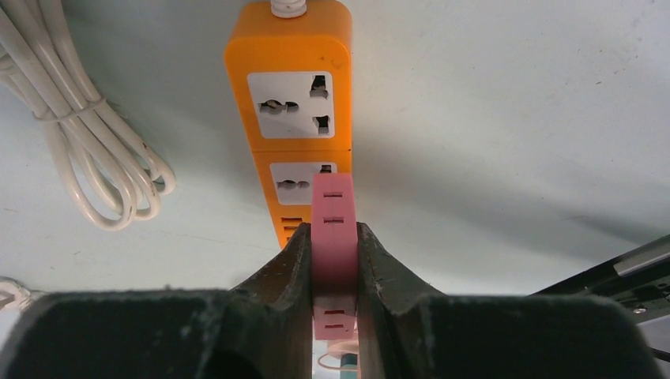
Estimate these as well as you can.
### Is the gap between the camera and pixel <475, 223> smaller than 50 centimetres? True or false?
true

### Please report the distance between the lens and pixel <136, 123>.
19.5 centimetres

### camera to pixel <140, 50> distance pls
16.1 centimetres

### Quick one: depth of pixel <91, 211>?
20.4 centimetres

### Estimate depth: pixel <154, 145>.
20.8 centimetres

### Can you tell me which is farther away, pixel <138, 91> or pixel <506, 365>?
pixel <138, 91>

